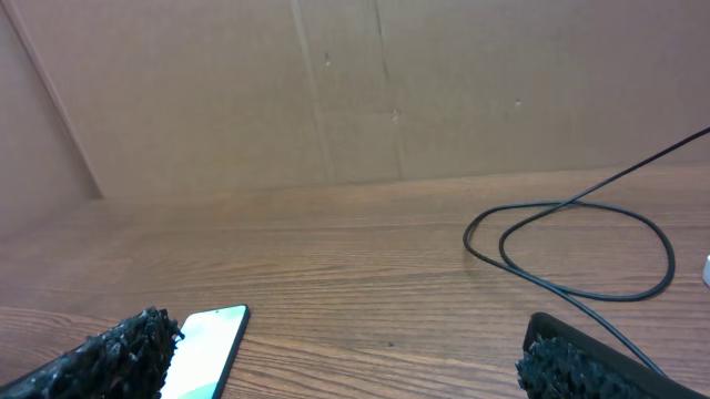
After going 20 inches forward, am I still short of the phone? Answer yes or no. no
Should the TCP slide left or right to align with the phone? left
